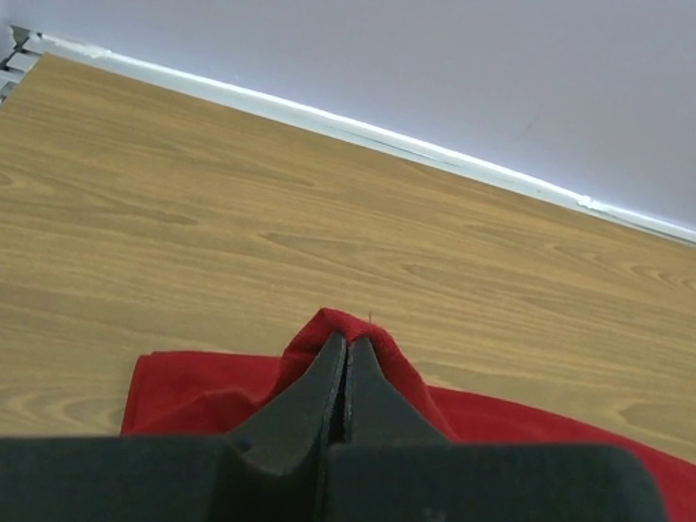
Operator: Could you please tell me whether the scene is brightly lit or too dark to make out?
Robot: The scene is lit well enough to make everything out clearly, with soft, even light.
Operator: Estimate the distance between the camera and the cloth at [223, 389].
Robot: Depth: 34.9 centimetres.
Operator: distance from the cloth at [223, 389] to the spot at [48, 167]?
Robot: I'd say 23.2 centimetres.
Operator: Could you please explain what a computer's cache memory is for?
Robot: Cache memory keeps frequently used data close to the processor so that it can be reached more quickly.
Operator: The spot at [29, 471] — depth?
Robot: The spot at [29, 471] sits about 3.3 centimetres away.
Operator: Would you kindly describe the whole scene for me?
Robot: A dark two-fingered gripper reaches in from the bottom of the view and appears to be pinching a raised fold of red cloth. The cloth lies on a surface with a wood-grain pattern. Behind that surface there is a pale strip along its edge and a plain, light greyish-lilac area.
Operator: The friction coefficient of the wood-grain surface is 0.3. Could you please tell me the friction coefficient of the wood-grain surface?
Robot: The friction coefficient of the wood-grain surface is 0.3.
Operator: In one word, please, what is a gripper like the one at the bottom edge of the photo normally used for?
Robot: Grasping
